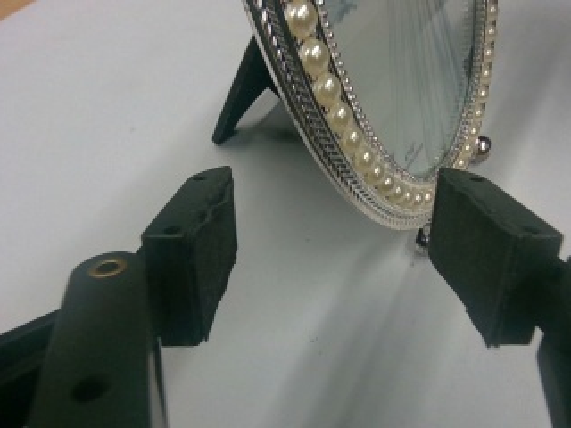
Estimate how far pixel x=413, y=172 lies from pixel x=257, y=70 in the physical scene. In cm, please. 8 cm
From the camera's point of view, which is nearer: pixel x=115, y=295 or the black stand at pixel x=239, y=95? pixel x=115, y=295
Estimate how far the black stand at pixel x=239, y=95 lies from pixel x=115, y=295 in the physical scene. In cm, please. 13 cm
